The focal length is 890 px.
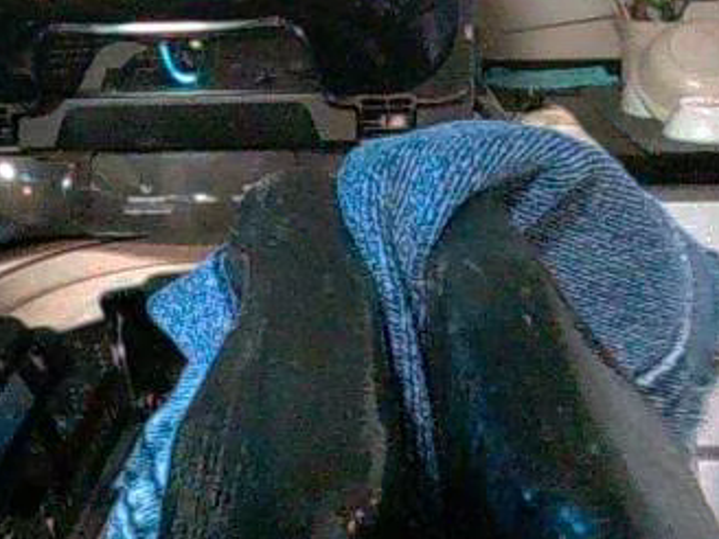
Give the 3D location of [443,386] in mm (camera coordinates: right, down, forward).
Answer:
(6, 9, 70)

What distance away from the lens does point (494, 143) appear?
0.094 meters

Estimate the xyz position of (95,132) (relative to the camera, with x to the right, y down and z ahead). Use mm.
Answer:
(-218, -113, 710)

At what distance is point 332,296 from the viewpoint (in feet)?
0.233

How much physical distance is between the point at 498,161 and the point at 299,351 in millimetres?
38

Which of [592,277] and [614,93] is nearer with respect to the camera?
[592,277]

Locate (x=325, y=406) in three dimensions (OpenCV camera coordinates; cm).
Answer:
(-0.2, 0.9, 6.2)

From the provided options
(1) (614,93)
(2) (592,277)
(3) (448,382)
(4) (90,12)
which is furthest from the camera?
(1) (614,93)

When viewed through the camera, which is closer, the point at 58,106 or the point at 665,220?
the point at 665,220

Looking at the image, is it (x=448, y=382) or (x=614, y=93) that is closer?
(x=448, y=382)

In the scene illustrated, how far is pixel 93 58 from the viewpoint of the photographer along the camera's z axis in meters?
0.675

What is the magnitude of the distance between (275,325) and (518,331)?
1.9 centimetres

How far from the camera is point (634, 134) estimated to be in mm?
1002

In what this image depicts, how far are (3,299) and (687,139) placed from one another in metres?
0.725

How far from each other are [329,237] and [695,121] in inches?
38.98

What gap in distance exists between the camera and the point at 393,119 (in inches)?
27.36

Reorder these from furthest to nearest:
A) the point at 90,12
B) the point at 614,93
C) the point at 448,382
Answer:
1. the point at 614,93
2. the point at 90,12
3. the point at 448,382

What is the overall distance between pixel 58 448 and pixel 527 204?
10.7cm

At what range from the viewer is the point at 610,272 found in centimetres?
10.5

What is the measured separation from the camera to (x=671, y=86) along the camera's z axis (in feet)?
3.331

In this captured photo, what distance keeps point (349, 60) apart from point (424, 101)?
0.067 metres

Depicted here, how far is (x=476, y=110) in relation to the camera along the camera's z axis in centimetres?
69.9

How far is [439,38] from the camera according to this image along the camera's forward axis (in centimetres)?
66.6
